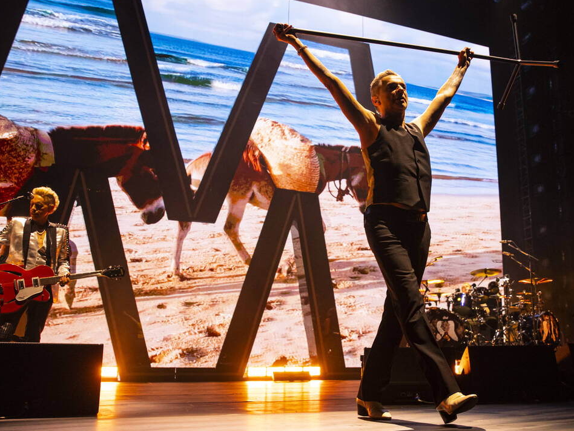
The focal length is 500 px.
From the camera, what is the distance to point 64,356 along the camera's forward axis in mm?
2393

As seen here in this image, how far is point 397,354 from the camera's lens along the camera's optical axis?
293 centimetres

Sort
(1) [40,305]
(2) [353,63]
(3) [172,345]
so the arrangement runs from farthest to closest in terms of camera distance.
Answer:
1. (2) [353,63]
2. (3) [172,345]
3. (1) [40,305]

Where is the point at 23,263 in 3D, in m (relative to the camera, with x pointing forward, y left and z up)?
(3.49, 1.81, -0.33)

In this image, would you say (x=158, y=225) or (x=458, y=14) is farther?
(x=458, y=14)

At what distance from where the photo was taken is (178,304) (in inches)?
202

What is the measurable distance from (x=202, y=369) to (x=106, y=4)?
158 inches

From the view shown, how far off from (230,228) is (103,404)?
9.38ft

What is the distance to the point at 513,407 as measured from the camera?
2616 millimetres

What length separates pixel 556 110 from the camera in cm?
661

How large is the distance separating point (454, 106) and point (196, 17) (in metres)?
3.62

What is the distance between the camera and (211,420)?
82.7 inches

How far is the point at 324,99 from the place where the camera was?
623 cm

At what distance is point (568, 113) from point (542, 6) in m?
1.55

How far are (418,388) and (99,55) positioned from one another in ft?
15.0

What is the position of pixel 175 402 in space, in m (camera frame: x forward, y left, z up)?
(3.04, 0.67, -1.13)

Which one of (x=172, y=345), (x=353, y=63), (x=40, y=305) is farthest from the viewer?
(x=353, y=63)

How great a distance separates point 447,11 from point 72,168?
525 cm

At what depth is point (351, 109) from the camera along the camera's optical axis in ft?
6.76

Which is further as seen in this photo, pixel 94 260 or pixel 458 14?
pixel 458 14

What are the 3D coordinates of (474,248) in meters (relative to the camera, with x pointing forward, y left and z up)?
(6.47, -2.41, -0.43)

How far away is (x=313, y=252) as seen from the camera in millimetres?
5945

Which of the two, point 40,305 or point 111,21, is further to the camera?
point 111,21
